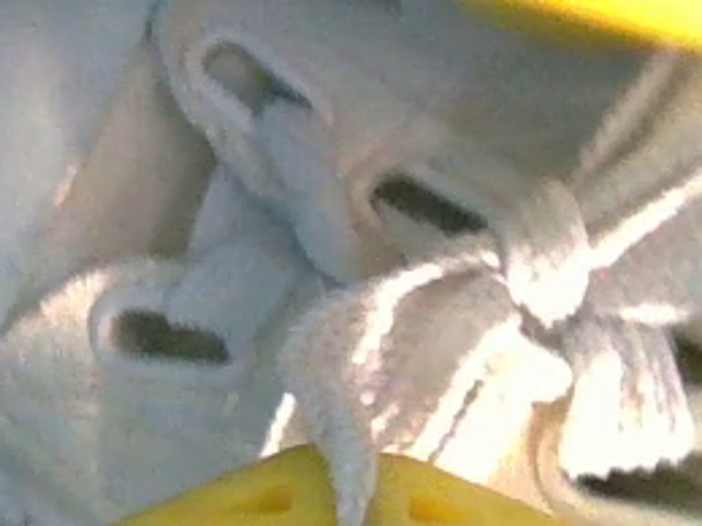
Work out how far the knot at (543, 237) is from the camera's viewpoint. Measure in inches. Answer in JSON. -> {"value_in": 3.9}
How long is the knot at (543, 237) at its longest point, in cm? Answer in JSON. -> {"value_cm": 1.3}
